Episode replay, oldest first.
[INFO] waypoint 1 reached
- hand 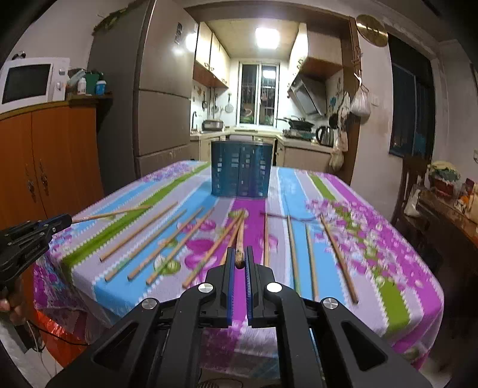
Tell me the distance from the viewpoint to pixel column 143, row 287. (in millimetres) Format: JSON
{"estimate_mm": 188}

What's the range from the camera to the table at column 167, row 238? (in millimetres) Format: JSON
{"estimate_mm": 285}

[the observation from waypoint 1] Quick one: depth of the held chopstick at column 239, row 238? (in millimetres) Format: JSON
{"estimate_mm": 300}

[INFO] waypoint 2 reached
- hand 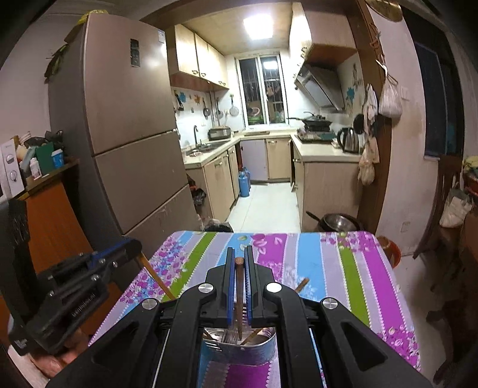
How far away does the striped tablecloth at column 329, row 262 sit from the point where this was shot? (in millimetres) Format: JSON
{"estimate_mm": 454}

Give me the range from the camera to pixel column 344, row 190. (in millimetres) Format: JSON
{"estimate_mm": 1305}

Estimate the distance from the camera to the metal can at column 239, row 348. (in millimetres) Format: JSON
{"estimate_mm": 191}

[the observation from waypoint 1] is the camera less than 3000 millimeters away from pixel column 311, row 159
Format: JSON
{"estimate": true}

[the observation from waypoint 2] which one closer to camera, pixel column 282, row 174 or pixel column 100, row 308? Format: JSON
{"estimate": "pixel column 100, row 308"}

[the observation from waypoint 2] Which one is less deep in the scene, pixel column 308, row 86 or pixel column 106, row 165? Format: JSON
{"estimate": "pixel column 106, row 165"}

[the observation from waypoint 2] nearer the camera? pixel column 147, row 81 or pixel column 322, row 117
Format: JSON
{"estimate": "pixel column 147, row 81"}

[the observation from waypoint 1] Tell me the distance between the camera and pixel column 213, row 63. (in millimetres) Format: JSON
{"estimate_mm": 1965}

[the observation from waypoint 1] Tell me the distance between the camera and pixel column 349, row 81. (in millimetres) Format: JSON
{"estimate_mm": 1091}

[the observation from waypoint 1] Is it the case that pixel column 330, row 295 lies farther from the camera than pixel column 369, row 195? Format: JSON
{"estimate": false}

